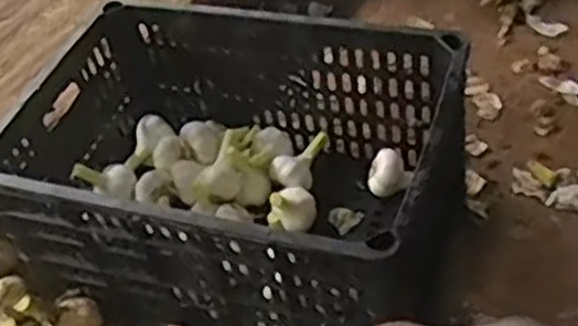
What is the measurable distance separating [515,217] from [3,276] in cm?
60.4

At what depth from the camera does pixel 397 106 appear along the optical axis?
0.910 m

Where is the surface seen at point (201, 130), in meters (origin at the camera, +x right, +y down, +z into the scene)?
(-0.105, -0.038, 0.962)

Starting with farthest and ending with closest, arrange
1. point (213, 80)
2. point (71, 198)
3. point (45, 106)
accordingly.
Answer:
point (213, 80) > point (45, 106) > point (71, 198)

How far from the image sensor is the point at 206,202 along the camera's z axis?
0.925 meters

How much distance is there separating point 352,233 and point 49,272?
0.346 m

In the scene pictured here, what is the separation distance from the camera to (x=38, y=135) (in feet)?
2.888

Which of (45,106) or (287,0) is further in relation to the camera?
(287,0)

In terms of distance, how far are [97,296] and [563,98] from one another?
651 mm

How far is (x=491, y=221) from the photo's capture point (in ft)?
3.099

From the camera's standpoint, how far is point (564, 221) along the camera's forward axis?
36.55 inches

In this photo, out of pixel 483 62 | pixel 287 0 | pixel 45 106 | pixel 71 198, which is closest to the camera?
pixel 71 198

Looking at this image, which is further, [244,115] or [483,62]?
[483,62]

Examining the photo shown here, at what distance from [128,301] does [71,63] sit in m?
0.280

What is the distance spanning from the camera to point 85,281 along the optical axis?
880 millimetres

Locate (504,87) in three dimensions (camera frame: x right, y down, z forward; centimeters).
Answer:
(30.0, -10.4, 110.9)

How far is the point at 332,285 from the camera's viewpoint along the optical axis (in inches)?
27.97

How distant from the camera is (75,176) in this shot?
942mm

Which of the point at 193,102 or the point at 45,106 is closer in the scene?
the point at 45,106

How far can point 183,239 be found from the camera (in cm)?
74.5

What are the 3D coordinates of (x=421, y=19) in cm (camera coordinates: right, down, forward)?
(20.4, -21.9, 122.6)

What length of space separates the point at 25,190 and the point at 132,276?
14.3cm

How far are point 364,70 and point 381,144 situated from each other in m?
0.102
